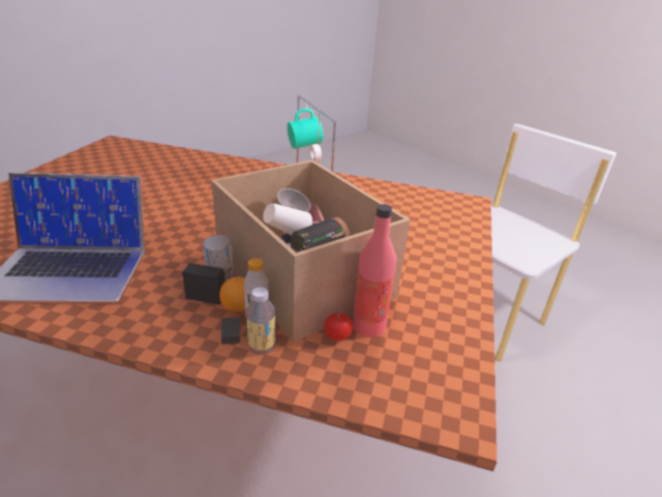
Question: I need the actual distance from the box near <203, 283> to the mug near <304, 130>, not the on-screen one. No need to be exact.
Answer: 654 millimetres.

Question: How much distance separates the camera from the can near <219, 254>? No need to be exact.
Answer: 1072 millimetres.

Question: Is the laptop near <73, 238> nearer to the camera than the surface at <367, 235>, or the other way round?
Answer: The surface at <367, 235>.

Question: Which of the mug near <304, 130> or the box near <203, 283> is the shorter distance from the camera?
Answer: The box.

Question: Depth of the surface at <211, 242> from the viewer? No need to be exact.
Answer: 1083 millimetres.

